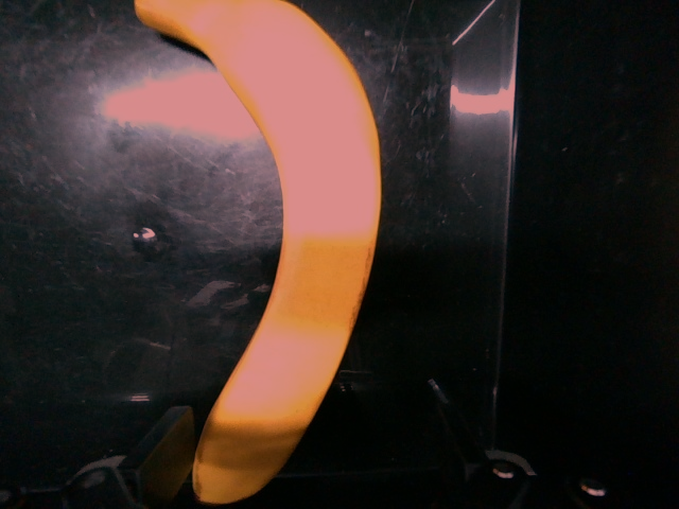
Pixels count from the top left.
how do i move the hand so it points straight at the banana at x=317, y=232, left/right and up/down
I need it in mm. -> right 3 mm and up 73 mm
